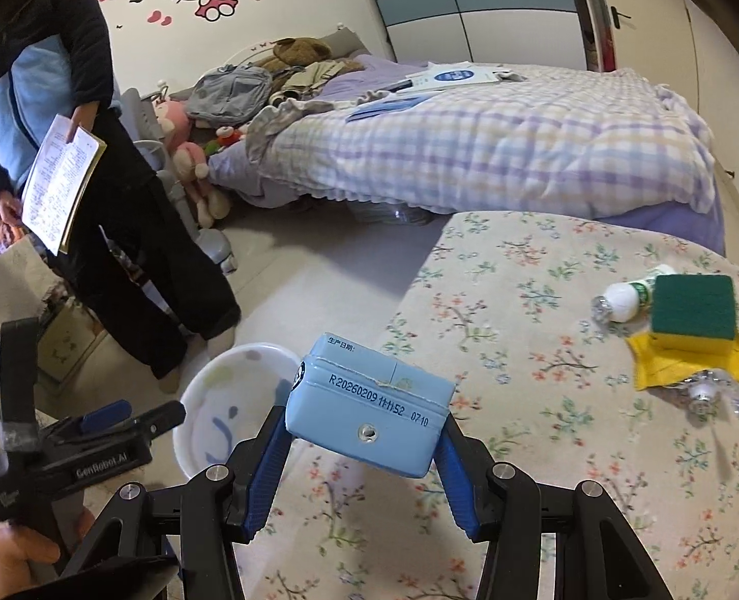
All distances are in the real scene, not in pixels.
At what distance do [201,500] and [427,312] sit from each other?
10.81 inches

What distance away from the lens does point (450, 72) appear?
75.6cm

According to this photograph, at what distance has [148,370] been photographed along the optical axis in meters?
0.865

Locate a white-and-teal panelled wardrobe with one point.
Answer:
(471, 21)

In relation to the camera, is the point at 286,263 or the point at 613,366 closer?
the point at 613,366

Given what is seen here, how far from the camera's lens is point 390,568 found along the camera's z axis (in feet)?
0.491

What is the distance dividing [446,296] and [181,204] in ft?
3.988

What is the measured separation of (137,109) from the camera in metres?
0.717

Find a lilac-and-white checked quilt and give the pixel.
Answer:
(501, 143)

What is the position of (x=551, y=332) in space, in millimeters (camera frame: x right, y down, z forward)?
(161, 25, 245)

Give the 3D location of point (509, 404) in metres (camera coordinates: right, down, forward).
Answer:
(0.108, 0.077, 0.213)

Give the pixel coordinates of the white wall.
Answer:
(165, 21)

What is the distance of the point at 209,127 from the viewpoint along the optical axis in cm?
117.7

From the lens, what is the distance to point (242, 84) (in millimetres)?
1110

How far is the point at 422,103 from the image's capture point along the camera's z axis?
21.74 inches

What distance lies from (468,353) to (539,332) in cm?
6.9

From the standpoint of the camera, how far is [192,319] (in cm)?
82.4

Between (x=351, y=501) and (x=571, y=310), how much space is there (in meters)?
0.254

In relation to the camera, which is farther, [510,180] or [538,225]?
[510,180]

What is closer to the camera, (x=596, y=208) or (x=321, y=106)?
(x=596, y=208)
